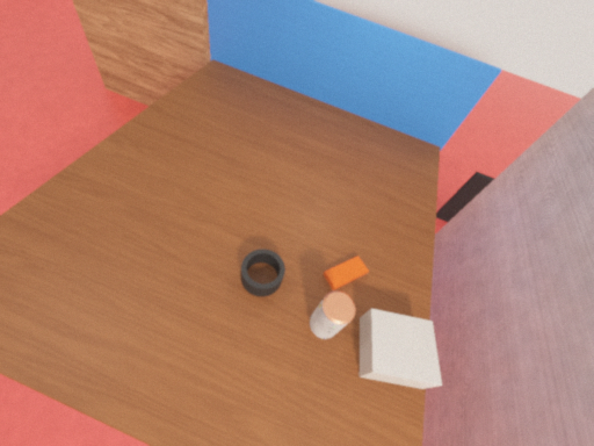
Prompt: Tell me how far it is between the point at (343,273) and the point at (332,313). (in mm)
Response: 187 mm

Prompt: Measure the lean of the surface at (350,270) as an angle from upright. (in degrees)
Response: 90°

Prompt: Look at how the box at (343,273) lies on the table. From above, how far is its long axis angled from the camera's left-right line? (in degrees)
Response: 29°

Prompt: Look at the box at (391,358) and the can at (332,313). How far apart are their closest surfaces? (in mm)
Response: 53 mm

